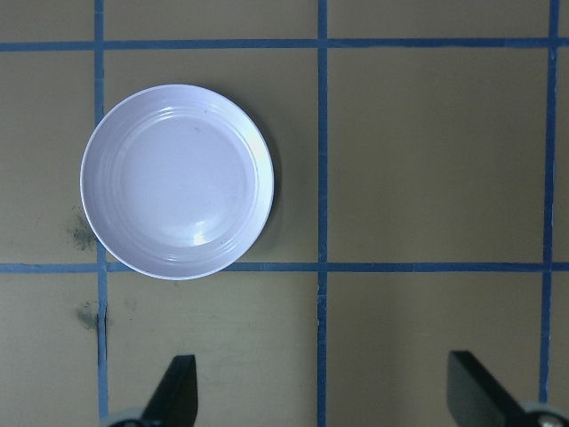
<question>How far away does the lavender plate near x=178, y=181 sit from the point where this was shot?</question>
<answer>44.3 cm.</answer>
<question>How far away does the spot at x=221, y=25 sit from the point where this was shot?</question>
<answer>44.1 cm.</answer>
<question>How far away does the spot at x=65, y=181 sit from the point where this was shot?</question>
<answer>44.8 cm.</answer>
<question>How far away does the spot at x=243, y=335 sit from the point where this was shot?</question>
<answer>44.9 cm.</answer>
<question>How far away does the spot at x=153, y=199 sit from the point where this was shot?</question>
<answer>44.4 cm.</answer>
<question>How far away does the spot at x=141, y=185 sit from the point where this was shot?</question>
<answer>44.3 cm.</answer>
